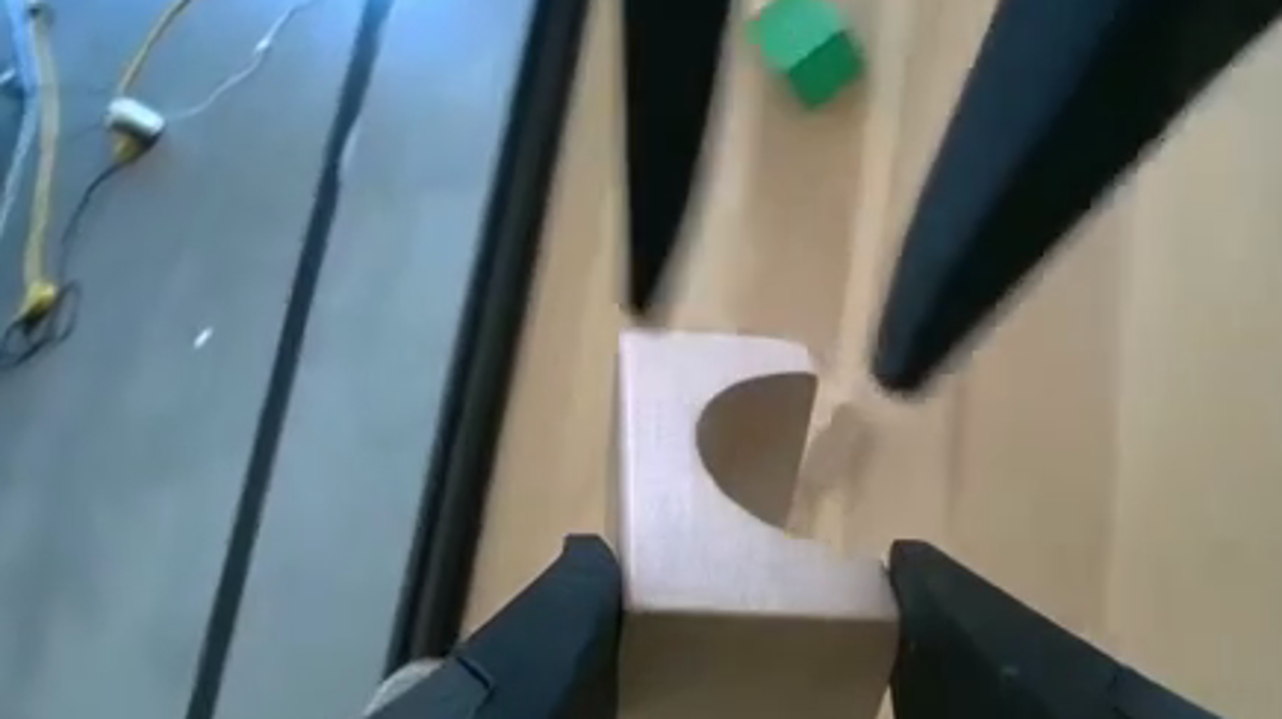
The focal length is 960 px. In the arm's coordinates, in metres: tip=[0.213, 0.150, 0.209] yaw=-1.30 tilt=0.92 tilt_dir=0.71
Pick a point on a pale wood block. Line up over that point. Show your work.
Pale wood block: at (726, 570)
Going straight down, the gripper lands at: (763, 586)
Gap right in the picture ≈ -0.002 m
Gap up in the picture ≈ 0.001 m
Picture right, in the arm's axes = (cos(yaw), sin(yaw)) = (cos(-1.30), sin(-1.30)) = (0.267, -0.964)
Picture up, in the arm's axes = (-sin(yaw), cos(yaw)) = (0.964, 0.267)
Move = gap right × picture right + gap up × picture up = -0.002 × (0.267, -0.964) + 0.001 × (0.964, 0.267) = (0.000, 0.002) m
New position = tip + move = (0.213, 0.150) + (0.000, 0.002) = (0.213, 0.152) m
Length of the move = √(0.000² + 0.002²) = 0.002 m
Already lined up (within 0.02 m)? 0.002 < 0.02, so yes
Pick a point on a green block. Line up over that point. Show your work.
Green block: at (800, 45)
Going straight down, the gripper lands at: (763, 586)
Gap right in the picture ≈ -0.047 m (measured in the arm's xy plane; from this camera angle, the point appears right of the landing spot)
Gap up in the picture ≈ 0.266 m
Picture right, in the arm's axes = (cos(yaw), sin(yaw)) = (cos(-1.30), sin(-1.30)) = (0.267, -0.964)
Picture up, in the arm's axes = (-sin(yaw), cos(yaw)) = (0.964, 0.267)
Move = gap right × picture right + gap up × picture up = -0.047 × (0.267, -0.964) + 0.266 × (0.964, 0.267) = (0.244, 0.116) m
New position = tip + move = (0.213, 0.150) + (0.244, 0.116) = (0.457, 0.266) m
Length of the move = √(0.244² + 0.116²) = 0.270 m
Already lined up (within 0.02 m)? 0.270 ≥ 0.02, so no
